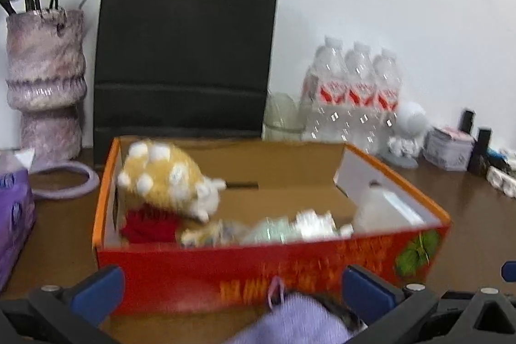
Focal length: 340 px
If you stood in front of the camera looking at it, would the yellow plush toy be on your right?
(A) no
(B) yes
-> B
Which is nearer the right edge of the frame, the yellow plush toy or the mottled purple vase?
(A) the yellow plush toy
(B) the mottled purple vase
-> A
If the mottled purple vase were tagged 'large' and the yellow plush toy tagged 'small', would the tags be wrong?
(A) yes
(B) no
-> B
